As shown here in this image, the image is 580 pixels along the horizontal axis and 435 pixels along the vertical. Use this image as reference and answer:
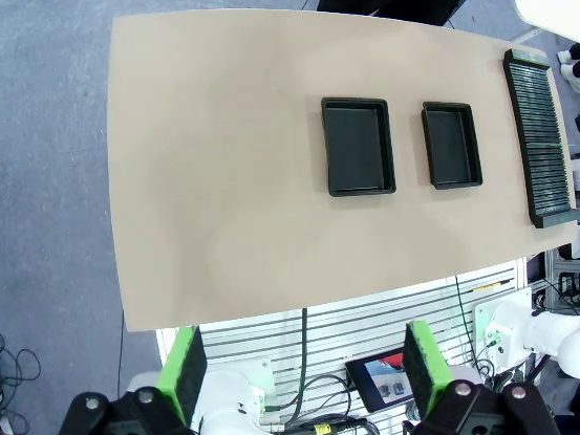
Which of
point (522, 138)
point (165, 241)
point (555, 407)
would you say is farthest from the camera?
point (555, 407)

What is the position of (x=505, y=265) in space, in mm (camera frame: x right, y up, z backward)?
(634, -144, -985)

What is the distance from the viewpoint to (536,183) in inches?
32.73

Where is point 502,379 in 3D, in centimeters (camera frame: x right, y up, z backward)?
(64.1, -49.6, -94.2)

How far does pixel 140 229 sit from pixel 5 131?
1.245 meters

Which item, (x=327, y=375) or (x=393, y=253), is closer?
(x=393, y=253)

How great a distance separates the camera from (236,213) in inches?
26.29

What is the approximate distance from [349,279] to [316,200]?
16.5cm

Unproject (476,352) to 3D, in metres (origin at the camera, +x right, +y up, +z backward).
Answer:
(0.526, -0.386, -0.932)

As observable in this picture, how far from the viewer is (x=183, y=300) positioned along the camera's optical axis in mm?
639

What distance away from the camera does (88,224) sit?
138.4 centimetres

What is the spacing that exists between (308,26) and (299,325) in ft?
2.118

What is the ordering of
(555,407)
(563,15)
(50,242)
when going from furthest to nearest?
(555,407), (50,242), (563,15)

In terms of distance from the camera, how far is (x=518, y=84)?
83.1 cm

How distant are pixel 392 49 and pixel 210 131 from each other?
441 mm

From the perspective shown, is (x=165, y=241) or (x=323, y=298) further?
(x=323, y=298)

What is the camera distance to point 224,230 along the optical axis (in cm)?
66.1

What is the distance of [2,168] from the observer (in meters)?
1.283

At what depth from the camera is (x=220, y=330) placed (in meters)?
0.775

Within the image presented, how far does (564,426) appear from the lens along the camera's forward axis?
5.990 feet

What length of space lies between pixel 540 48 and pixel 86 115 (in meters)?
2.925

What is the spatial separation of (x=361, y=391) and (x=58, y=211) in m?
1.319

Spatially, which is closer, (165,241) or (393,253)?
(165,241)
